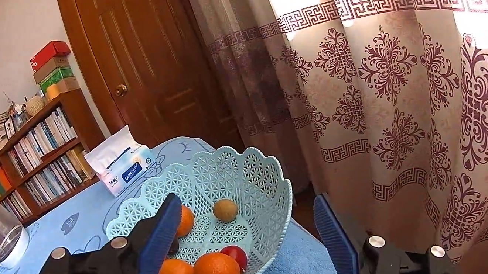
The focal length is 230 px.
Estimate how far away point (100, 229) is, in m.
0.313
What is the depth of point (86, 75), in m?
1.113
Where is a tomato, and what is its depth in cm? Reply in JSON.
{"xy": [232, 250], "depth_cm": 17.7}
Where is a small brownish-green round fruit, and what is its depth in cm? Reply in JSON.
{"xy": [224, 209], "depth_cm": 23.7}
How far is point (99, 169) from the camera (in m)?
0.415
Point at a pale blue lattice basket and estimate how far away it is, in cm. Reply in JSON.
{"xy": [251, 177], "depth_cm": 25.6}
